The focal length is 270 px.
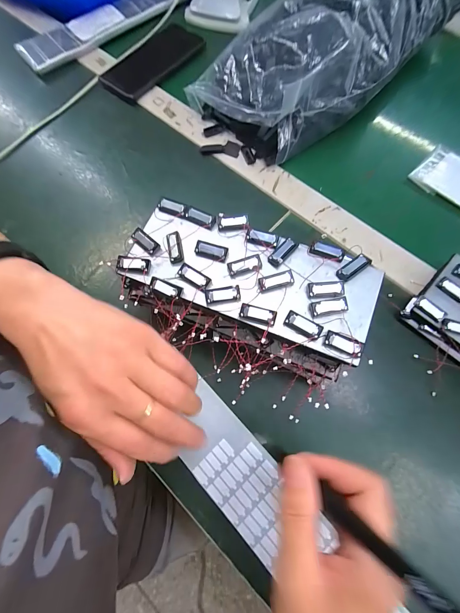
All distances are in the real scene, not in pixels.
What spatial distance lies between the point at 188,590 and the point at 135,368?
1.00 m

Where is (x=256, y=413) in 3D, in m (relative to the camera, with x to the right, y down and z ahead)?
(0.025, 0.102, 0.262)

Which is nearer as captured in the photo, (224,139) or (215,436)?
(215,436)

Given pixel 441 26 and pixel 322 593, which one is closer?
pixel 322 593

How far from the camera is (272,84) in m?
0.33

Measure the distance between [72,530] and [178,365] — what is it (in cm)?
15.7

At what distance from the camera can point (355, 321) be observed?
0.21m

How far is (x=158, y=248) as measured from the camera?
0.23 meters

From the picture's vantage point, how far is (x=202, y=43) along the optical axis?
417 mm

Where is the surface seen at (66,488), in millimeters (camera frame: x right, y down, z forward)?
(-130, 145, 218)

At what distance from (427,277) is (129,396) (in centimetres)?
31.2

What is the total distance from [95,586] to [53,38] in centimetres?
68.8

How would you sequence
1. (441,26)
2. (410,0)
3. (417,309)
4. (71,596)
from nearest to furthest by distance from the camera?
(71,596) → (417,309) → (410,0) → (441,26)

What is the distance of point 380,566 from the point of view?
0.453ft

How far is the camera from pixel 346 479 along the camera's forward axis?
0.17m

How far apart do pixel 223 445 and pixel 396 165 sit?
0.38m

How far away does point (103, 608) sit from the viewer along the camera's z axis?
219mm

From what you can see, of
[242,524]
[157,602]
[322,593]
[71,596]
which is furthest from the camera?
[157,602]

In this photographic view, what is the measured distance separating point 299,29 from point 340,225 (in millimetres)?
248

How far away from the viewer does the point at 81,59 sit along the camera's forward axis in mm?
416

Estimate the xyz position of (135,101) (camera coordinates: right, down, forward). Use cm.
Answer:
(-13.3, -28.7, 38.6)

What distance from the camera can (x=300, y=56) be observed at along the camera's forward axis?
319mm
